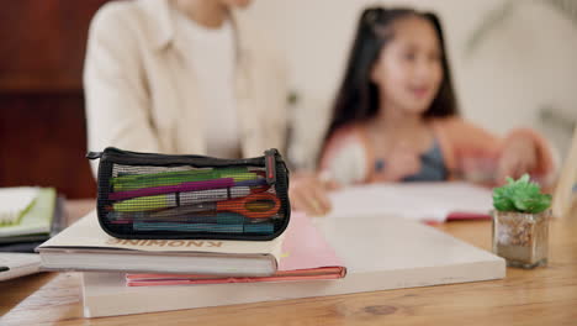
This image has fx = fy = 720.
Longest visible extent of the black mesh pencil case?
roughly 18.7cm

